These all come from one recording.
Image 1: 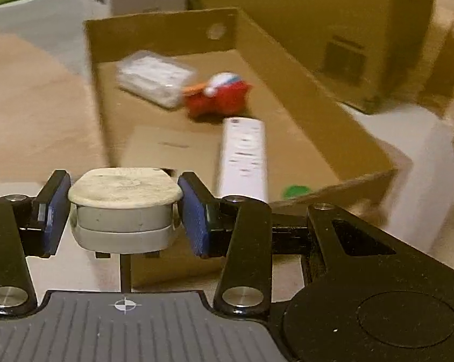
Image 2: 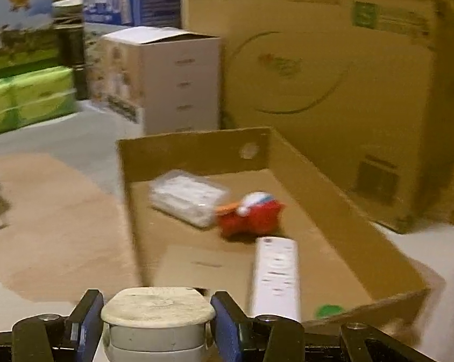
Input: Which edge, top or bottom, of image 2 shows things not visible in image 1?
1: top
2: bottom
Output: 1
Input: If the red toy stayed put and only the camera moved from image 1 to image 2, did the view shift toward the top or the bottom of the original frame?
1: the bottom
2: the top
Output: 2
